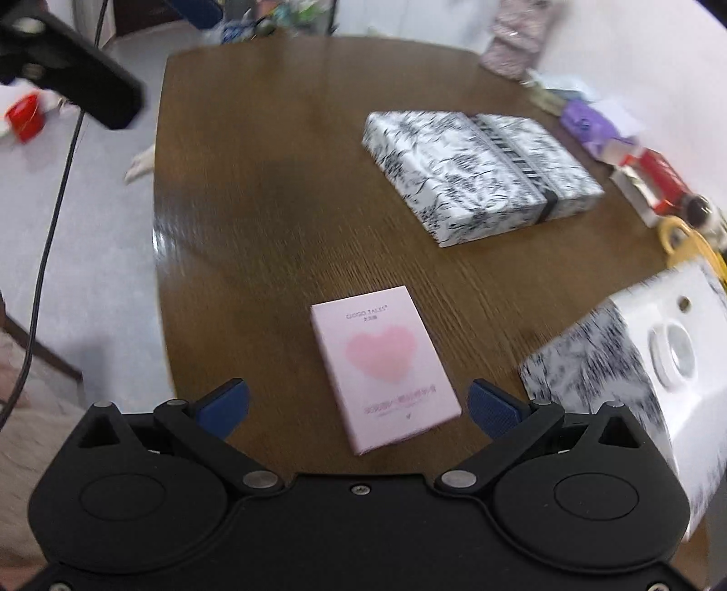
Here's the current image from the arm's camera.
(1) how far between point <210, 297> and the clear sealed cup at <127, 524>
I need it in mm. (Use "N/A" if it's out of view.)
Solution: N/A
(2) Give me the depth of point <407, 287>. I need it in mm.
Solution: 266
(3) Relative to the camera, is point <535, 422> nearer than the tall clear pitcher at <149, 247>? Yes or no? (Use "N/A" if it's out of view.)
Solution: N/A
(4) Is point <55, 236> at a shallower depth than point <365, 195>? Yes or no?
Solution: No
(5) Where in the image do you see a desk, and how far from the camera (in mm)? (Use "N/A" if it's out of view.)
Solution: <271, 227>, 282 mm
